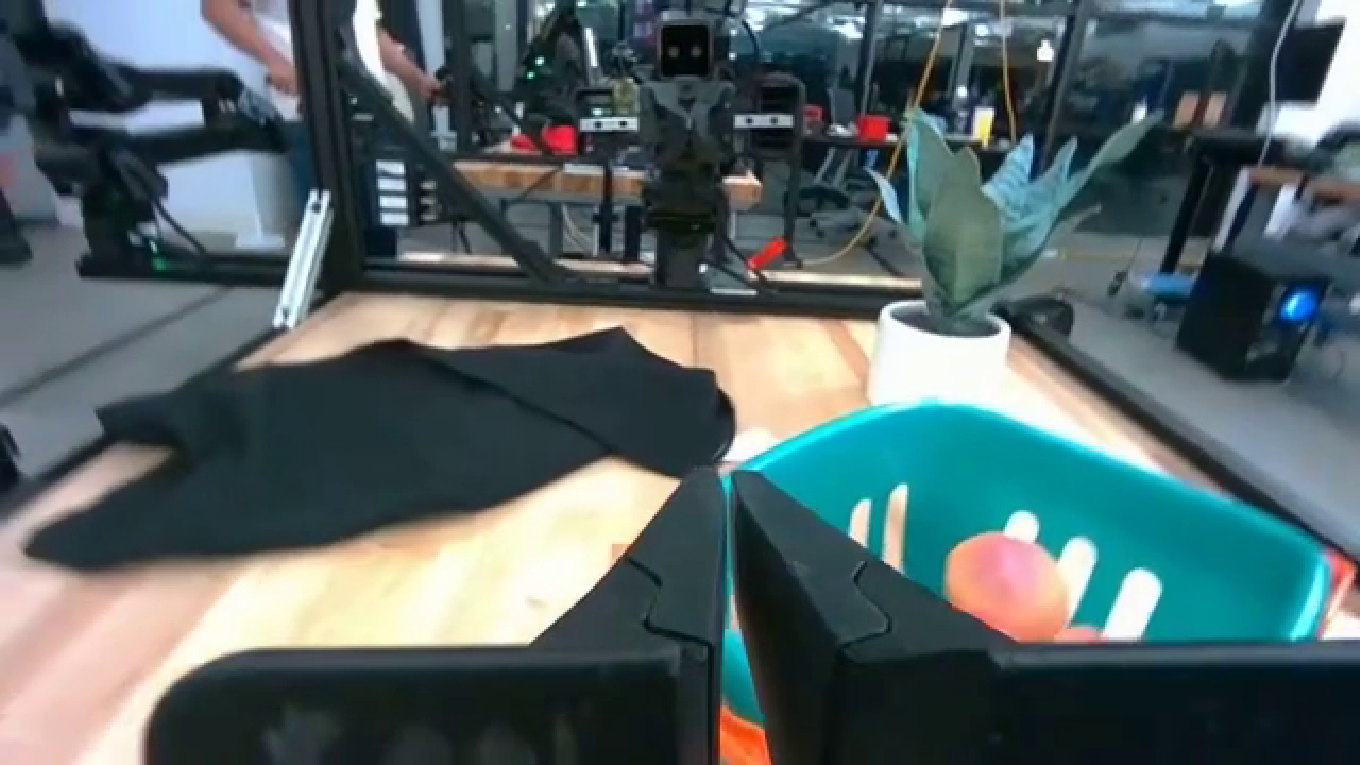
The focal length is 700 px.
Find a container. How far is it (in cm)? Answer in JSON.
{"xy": [1063, 534], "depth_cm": 32.0}
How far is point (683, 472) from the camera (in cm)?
43.6
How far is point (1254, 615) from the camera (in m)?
0.256
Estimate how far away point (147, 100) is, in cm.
69.5
